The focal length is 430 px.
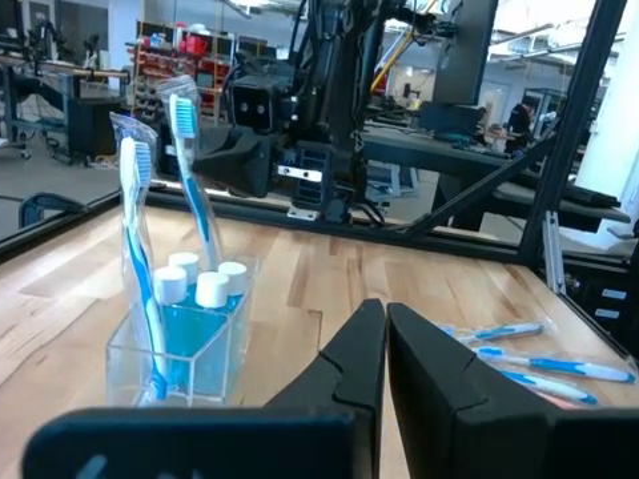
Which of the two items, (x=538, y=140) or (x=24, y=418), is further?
(x=538, y=140)

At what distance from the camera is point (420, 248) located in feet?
2.543

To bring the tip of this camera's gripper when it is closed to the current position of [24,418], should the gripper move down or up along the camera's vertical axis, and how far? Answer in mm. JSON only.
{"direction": "down", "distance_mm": 110}

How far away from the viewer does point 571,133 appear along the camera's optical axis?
0.683 m

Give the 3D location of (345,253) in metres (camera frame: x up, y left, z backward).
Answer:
(-0.023, -0.043, -0.709)

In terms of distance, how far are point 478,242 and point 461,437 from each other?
80.6cm

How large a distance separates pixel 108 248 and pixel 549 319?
0.611 m

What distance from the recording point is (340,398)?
0.198 ft

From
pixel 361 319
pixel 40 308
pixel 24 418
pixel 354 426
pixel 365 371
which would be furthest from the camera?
pixel 40 308

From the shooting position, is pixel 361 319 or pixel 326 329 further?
pixel 326 329

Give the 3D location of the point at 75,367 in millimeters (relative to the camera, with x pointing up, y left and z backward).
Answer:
(-108, 206, -373)

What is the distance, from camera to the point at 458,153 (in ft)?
3.585

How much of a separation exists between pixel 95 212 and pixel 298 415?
0.740m

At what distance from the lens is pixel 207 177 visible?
14.44 inches

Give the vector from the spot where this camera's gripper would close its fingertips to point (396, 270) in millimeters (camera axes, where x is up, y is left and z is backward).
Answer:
(-28, -103, -557)

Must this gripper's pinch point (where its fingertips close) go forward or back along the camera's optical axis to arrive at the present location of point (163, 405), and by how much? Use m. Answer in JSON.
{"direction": "forward", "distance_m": 0.208}

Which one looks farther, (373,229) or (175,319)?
(373,229)

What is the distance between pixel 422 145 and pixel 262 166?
785 mm

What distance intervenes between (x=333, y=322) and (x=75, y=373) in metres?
0.257

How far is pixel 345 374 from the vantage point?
67 millimetres

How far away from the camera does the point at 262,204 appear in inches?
32.24

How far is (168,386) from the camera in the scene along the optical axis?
31.1cm

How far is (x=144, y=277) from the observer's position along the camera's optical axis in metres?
0.286

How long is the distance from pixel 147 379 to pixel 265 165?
21.0cm

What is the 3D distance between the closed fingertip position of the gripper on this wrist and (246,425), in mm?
77

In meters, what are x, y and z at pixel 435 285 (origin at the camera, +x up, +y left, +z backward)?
(-0.069, -0.175, -0.637)

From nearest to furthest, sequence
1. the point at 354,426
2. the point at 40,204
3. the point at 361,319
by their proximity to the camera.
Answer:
the point at 354,426 → the point at 361,319 → the point at 40,204
